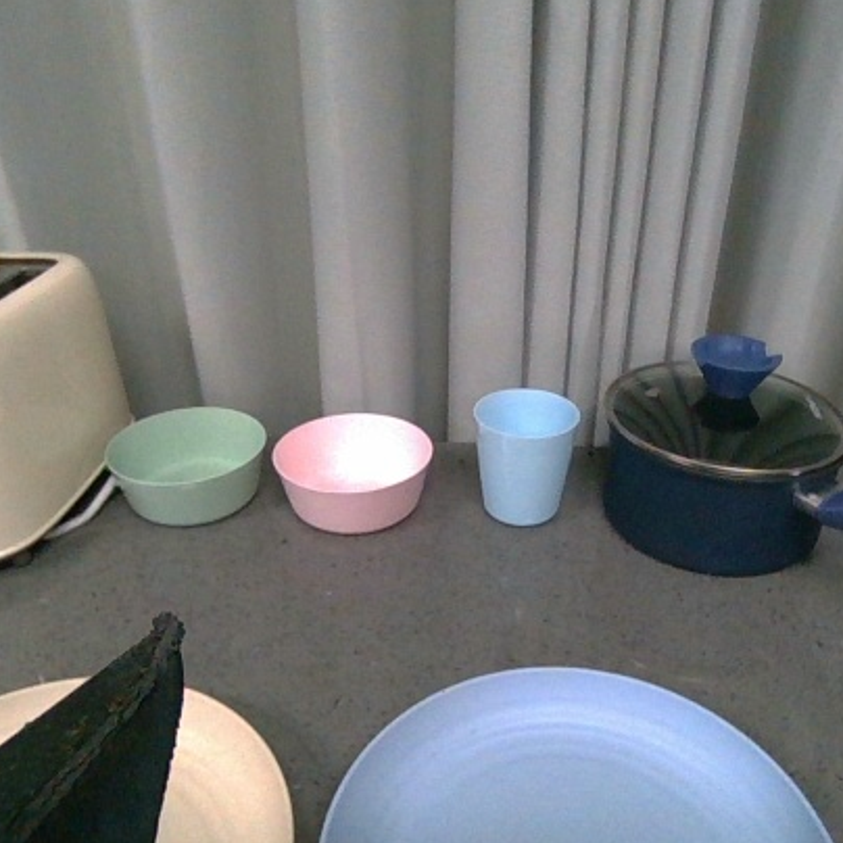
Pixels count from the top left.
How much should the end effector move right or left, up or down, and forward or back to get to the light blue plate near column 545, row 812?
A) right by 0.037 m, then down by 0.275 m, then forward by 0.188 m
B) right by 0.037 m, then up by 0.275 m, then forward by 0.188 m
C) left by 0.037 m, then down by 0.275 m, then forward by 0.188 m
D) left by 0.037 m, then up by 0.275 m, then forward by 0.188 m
A) right by 0.037 m, then down by 0.275 m, then forward by 0.188 m
